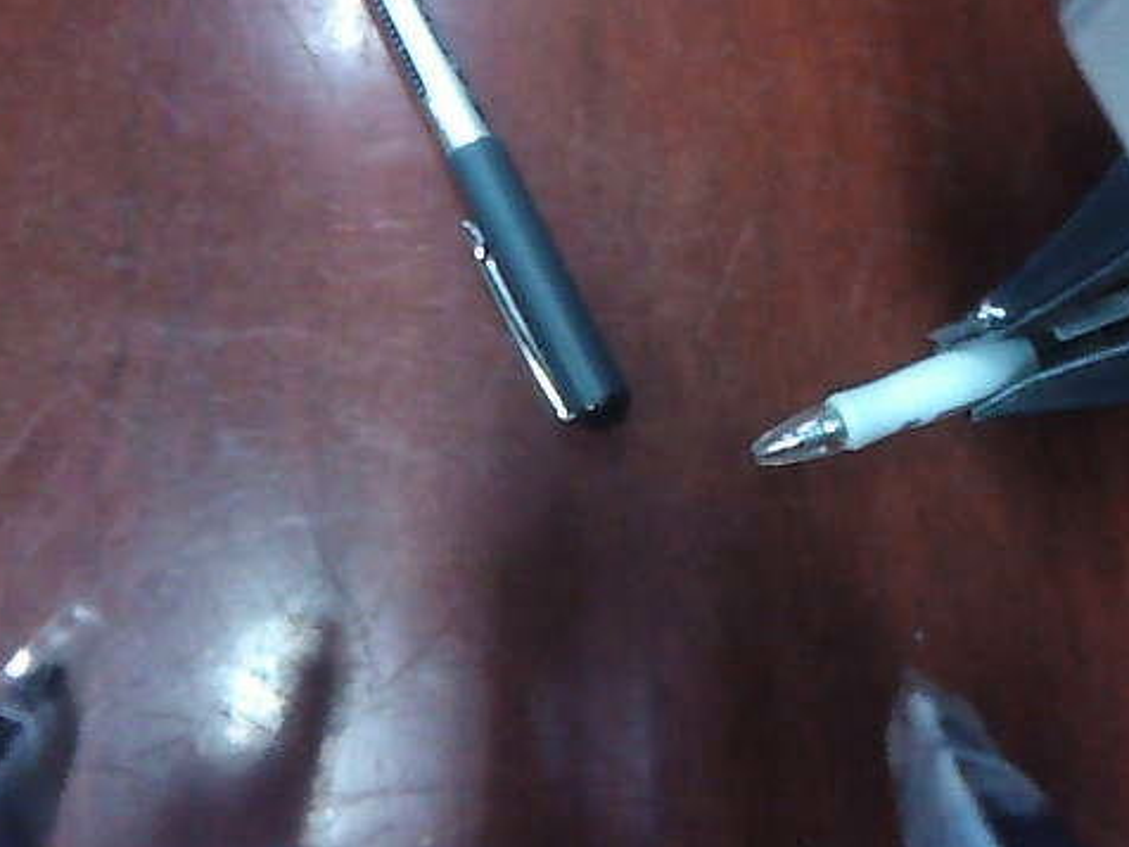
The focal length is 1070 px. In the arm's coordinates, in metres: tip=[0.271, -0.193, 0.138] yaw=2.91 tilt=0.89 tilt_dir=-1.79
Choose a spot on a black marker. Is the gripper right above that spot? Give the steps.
Black marker: pixel (463, 131)
Spot straight below the gripper: (534, 722)
Error right in the picture ≈ -0.018 m
Error up in the picture ≈ 0.106 m
Picture right, in the arm's axes = (cos(yaw), sin(yaw)) = (cos(2.91), sin(2.91)) = (-0.973, 0.230)
Picture up, in the arm's axes = (-sin(yaw), cos(yaw)) = (-0.230, -0.973)
Move = error right * picture right + error up * picture up = -0.018 * (-0.973, 0.230) + 0.106 * (-0.230, -0.973) = (-0.007, -0.107) m
Goal = tip + move = (0.271, -0.193) + (-0.007, -0.107) = (0.264, -0.300) m
Distance to move = sqrt((-0.007)^2 + (-0.107)^2) = 0.107 m
Lined up (within 0.02 m)? 0.107 >= 0.02, so no
